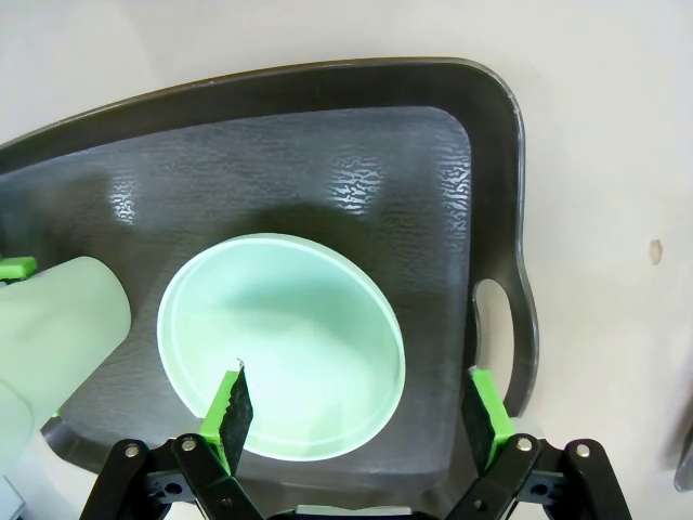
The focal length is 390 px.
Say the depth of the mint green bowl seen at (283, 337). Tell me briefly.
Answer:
Looks like 17.4 cm.
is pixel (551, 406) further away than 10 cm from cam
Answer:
Yes
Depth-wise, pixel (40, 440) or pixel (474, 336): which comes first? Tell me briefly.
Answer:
Pixel (474, 336) is closest.
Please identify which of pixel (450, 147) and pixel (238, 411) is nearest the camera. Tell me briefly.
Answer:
pixel (238, 411)
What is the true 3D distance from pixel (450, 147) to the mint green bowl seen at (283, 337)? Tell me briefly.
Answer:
11.8 cm
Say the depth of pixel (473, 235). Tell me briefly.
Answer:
Close to 18.7 cm.
